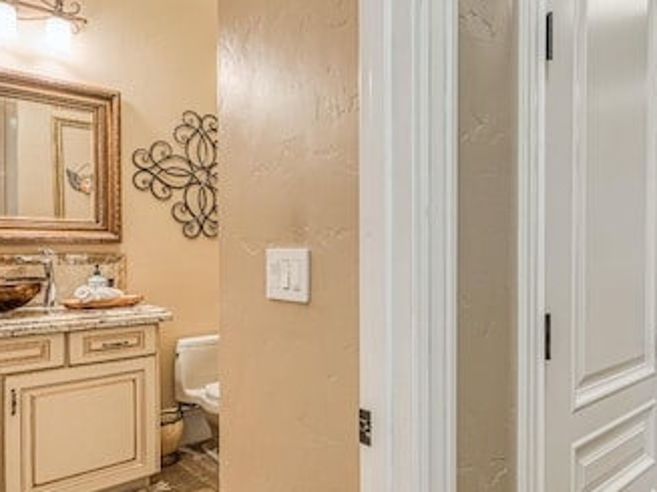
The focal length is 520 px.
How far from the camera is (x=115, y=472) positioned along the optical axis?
267cm

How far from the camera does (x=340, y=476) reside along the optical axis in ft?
3.50

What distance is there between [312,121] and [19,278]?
2441mm

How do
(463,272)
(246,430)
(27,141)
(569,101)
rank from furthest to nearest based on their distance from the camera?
(27,141)
(246,430)
(569,101)
(463,272)

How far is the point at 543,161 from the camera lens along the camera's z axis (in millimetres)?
1021

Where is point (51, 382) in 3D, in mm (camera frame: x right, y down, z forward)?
(-1222, 625, 2509)

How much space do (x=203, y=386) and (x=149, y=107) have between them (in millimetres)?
1709

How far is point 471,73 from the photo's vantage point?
925 mm

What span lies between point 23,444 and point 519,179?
2438 millimetres

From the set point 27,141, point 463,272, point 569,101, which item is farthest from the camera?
point 27,141

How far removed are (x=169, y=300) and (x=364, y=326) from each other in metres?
2.65

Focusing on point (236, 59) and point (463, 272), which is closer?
point (463, 272)

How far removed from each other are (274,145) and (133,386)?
1.94m

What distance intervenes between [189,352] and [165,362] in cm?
17

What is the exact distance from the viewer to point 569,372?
42.1 inches

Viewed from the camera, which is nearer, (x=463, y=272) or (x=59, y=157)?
(x=463, y=272)

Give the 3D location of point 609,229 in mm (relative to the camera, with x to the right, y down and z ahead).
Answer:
(690, -37, 1201)

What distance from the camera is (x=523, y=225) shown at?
0.99m

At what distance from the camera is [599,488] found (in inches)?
46.5

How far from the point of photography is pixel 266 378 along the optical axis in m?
1.33

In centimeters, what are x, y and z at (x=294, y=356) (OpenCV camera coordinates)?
(-7, 26, 121)

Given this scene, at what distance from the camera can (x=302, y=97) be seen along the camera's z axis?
1178 mm

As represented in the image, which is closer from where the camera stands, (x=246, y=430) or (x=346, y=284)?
(x=346, y=284)
